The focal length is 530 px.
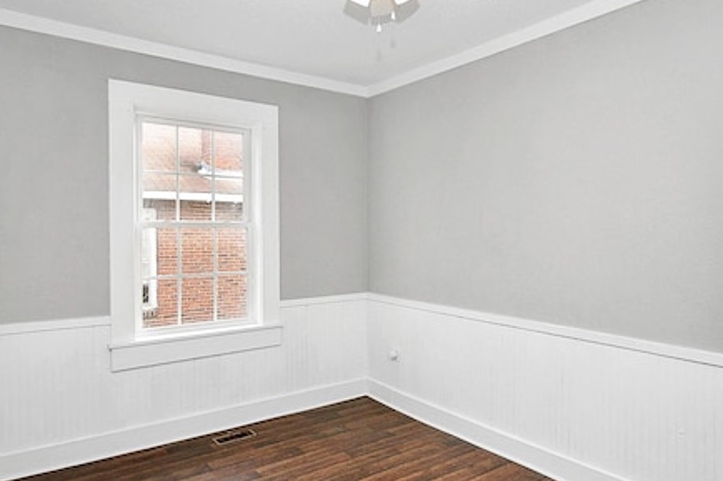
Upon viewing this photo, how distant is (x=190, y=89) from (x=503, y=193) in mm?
2394

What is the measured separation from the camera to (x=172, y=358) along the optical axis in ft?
12.6

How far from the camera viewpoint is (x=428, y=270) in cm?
422

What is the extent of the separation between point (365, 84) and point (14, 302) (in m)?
3.15

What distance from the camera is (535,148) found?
3.35 metres

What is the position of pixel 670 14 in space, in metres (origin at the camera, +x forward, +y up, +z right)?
(2.66, 1.17, 1.59)

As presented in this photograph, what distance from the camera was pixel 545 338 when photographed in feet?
10.8

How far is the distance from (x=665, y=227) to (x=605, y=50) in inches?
41.8

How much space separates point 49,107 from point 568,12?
3.27 metres

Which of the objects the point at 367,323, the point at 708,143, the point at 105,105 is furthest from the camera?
the point at 367,323

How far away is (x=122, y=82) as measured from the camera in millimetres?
3641

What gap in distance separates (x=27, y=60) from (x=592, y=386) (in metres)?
3.95

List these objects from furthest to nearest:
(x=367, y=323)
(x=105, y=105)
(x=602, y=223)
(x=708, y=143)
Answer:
(x=367, y=323) > (x=105, y=105) > (x=602, y=223) > (x=708, y=143)

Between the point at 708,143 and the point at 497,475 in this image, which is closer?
the point at 708,143

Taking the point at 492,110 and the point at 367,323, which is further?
the point at 367,323

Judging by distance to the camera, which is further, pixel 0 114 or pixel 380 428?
pixel 380 428

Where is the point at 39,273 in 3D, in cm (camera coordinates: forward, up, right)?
(340, -21, -202)

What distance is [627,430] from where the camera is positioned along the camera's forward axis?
286cm

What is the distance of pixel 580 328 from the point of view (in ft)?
10.1

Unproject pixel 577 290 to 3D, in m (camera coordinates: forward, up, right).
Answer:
(3.12, -0.30, 1.29)

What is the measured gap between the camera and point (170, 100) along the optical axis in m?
3.82

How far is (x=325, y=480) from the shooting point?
3217 millimetres

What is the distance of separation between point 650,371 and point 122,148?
3.53 meters
